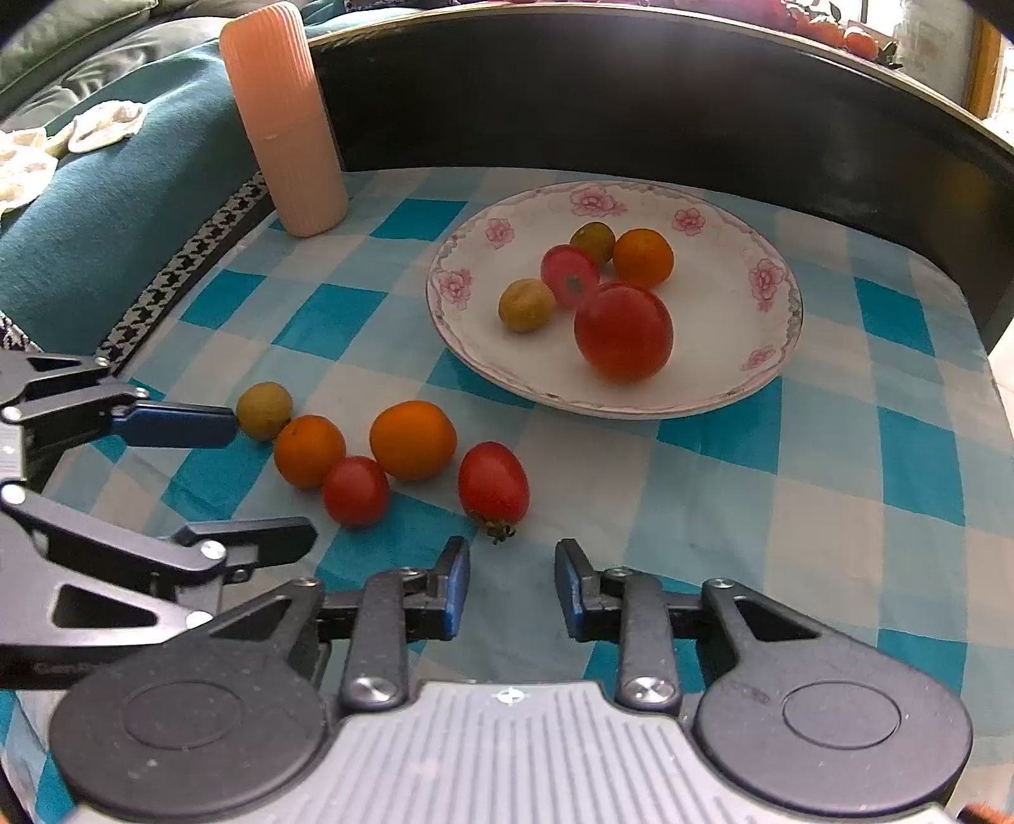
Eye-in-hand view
Getting the round red tomato at (621,327) to the yellow-green fruit at (265,404) means moving it which way on screen, right or left?
left
Does the oval orange fruit at (413,438) measure narrower than 8 centimetres? Return a boolean.
true
For the oval orange fruit at (413,438) to end up at the round red tomato at (621,327), does it shift right or left?
right
